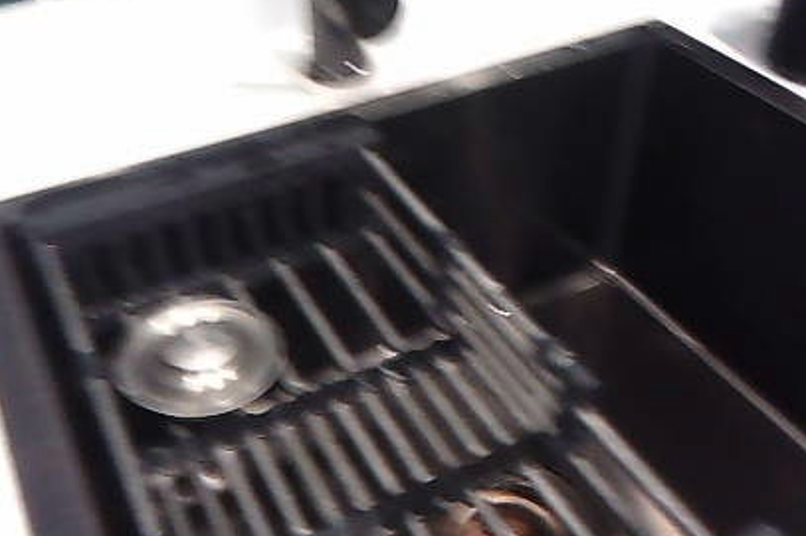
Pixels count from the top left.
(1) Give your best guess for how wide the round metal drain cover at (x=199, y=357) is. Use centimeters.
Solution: Looks like 8.8 centimeters.
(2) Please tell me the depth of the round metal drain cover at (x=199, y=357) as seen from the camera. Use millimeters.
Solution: Roughly 473 millimeters.
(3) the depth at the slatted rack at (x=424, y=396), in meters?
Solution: Looks like 0.482 meters.
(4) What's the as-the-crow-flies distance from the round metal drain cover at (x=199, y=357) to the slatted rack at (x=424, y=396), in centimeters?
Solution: Roughly 12.2 centimeters.
